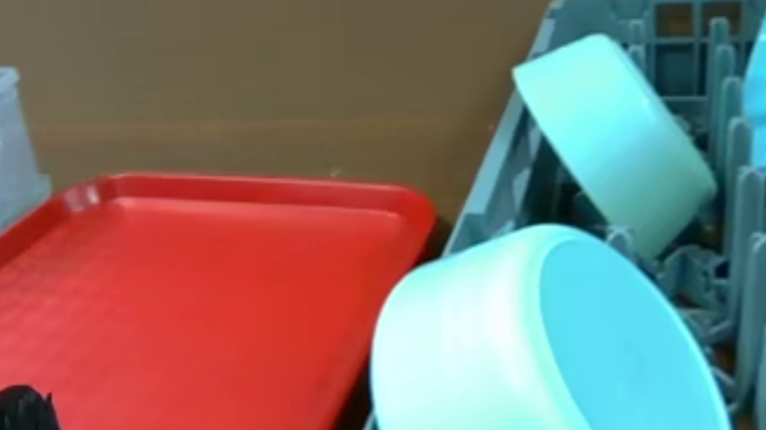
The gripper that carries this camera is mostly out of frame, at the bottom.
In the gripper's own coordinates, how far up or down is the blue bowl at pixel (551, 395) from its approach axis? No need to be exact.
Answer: Go 6 centimeters down.
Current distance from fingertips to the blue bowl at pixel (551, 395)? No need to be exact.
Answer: I'd put it at 10 centimeters.
